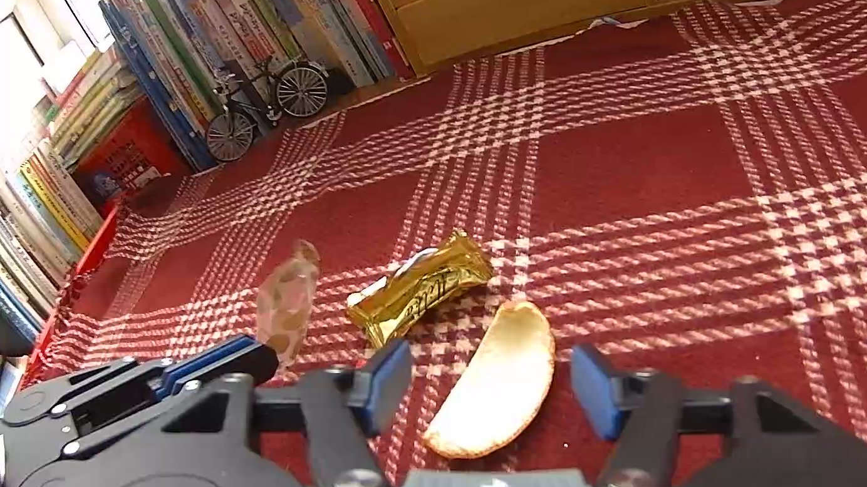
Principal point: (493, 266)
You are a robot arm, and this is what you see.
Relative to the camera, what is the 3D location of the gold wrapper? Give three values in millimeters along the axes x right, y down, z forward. (-36, 30, 221)
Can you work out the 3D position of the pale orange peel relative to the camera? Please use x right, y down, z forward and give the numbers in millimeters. (3, 57, 184)
